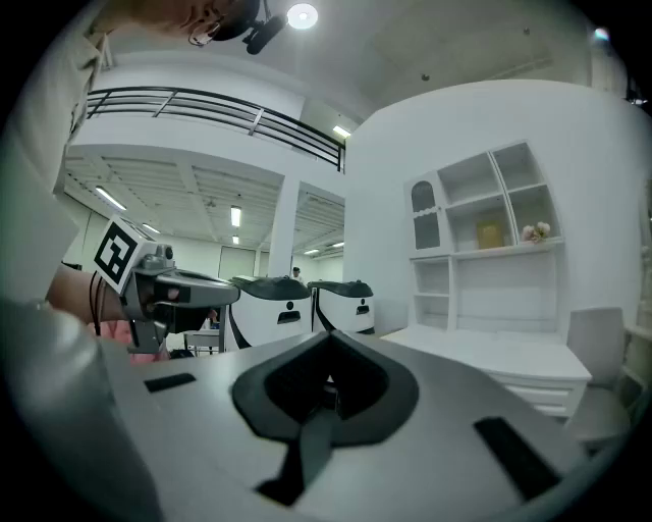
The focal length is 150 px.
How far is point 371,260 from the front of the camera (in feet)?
5.635

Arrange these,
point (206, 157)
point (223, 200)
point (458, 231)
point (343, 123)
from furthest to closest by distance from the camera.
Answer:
point (343, 123)
point (223, 200)
point (206, 157)
point (458, 231)

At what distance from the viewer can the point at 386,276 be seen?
59.67 inches

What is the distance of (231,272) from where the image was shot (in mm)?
5378

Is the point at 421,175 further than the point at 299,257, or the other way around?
the point at 299,257

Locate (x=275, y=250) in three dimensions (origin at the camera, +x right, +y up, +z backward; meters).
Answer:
(-0.594, 0.100, -1.684)

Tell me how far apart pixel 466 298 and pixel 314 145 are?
9.757ft

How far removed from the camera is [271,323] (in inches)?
32.19

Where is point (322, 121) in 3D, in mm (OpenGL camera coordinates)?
(-159, 3783, -3406)

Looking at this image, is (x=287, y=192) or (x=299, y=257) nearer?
(x=287, y=192)

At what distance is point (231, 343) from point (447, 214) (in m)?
1.628

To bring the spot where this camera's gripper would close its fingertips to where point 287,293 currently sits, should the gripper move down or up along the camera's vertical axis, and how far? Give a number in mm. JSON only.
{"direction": "down", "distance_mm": 157}

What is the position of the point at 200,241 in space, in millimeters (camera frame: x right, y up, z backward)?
(-5033, 711, -5012)

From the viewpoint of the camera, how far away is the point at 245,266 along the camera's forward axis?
18.614 feet

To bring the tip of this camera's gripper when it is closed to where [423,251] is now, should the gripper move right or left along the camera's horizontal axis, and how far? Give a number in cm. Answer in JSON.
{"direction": "right", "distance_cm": 66.4}

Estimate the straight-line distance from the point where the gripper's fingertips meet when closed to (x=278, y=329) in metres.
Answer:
0.866

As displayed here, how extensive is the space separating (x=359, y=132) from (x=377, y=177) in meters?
1.309

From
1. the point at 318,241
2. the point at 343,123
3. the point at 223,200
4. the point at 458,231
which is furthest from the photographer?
the point at 318,241

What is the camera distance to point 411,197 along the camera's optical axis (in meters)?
1.084

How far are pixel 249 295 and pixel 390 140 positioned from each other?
2275 millimetres

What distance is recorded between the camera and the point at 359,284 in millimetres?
1312

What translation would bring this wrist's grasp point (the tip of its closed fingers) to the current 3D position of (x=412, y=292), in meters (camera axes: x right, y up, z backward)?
(0.611, -0.184, -0.910)

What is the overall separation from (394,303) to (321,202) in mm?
2294

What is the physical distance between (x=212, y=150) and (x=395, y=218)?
7.274 feet

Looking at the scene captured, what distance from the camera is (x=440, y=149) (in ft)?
3.477

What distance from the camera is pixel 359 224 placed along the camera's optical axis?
77.61 inches

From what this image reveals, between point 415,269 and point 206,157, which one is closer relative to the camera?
point 415,269
